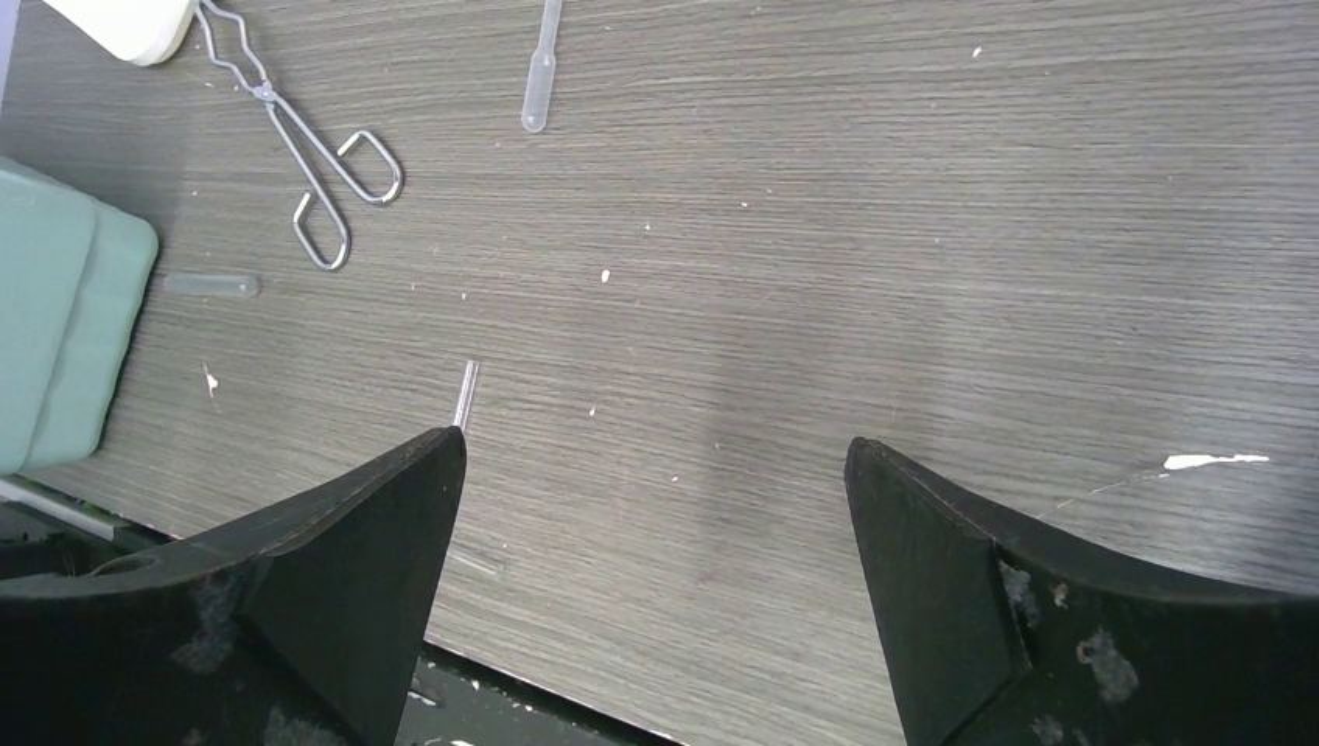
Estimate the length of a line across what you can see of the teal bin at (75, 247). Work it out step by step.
Physical size: about 17.0 cm
Edge pixels: (79, 193), (79, 457)
Size in pixels = 457 - 193 = 264 px
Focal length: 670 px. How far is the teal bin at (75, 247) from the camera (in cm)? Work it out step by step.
Depth = focal length * physical size / size in pixels = 670 * 17.0 / 264 = 43.1 cm
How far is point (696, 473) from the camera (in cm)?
28.3
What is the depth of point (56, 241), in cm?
38.4
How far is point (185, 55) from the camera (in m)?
0.450
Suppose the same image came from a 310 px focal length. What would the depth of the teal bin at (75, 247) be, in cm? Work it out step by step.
Depth = focal length * physical size / size in pixels = 310 * 17.0 / 264 = 20.0 cm
